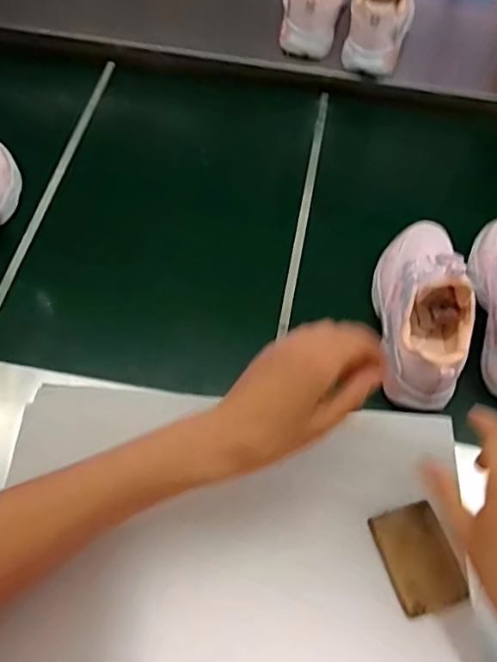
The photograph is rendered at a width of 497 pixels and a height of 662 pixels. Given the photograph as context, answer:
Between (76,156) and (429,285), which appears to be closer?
(429,285)

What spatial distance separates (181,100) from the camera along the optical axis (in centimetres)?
71.3

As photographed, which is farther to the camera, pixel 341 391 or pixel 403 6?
pixel 403 6

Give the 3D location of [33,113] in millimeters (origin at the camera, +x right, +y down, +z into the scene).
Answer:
(-390, -395, 993)

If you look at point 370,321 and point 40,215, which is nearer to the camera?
point 370,321

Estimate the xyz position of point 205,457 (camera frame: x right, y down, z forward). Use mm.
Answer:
(-28, 81, 345)

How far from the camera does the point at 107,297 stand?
0.621 m

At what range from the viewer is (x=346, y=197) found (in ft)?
2.227

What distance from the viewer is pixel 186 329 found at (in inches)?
24.34

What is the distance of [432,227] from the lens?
602 millimetres

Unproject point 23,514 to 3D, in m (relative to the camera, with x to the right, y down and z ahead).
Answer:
(-0.135, 0.111, 0.326)

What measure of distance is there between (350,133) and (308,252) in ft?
0.695

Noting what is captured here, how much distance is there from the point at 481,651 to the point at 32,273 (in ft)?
1.819

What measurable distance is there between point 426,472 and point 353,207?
389 millimetres

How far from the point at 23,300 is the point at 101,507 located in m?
0.340

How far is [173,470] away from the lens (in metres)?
0.343

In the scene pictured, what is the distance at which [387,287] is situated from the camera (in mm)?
571

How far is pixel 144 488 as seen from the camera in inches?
13.48

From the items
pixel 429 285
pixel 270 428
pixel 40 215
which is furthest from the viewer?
pixel 40 215

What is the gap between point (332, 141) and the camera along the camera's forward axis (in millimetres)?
727

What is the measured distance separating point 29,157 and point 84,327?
1.891 ft

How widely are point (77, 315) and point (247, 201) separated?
24.5cm

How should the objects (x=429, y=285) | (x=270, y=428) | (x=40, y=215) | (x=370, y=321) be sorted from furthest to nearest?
(x=40, y=215) > (x=370, y=321) > (x=429, y=285) > (x=270, y=428)
